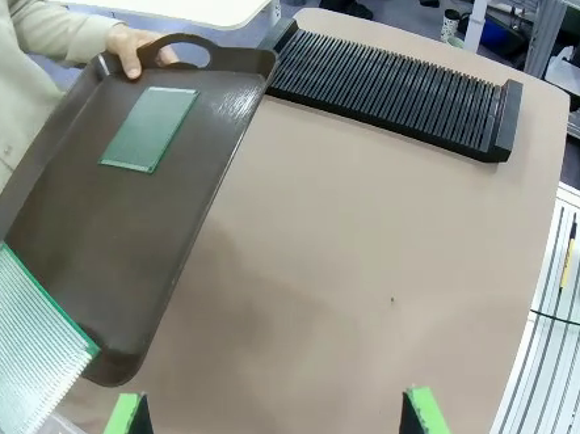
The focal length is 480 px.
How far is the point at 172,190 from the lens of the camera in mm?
462

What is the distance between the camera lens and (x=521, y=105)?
0.801 metres

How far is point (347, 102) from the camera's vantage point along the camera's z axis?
2.569 ft

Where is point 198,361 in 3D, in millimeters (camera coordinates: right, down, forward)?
(-117, 184, 579)

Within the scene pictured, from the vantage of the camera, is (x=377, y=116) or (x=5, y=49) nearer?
(x=5, y=49)

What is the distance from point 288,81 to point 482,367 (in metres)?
0.564

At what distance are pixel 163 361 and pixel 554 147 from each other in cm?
72.7

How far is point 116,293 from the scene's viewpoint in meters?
0.411

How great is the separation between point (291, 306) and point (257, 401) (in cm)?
13.4

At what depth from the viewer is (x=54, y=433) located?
52.7 cm

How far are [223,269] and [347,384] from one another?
23.1cm

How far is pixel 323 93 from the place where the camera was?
79.9 centimetres

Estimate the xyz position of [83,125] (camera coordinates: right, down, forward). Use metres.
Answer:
(-0.257, -0.119, 0.549)

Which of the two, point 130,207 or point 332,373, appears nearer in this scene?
point 130,207

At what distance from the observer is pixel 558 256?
78.3cm

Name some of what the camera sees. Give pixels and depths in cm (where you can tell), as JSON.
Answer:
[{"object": "white ribbed plate", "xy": [571, 369], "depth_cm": 66.9}, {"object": "tray", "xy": [120, 236], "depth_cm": 44.4}, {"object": "gridded PCB", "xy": [15, 348]}]

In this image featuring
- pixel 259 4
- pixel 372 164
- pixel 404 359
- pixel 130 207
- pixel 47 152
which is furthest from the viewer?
pixel 259 4

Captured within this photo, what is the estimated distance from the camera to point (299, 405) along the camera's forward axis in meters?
0.544
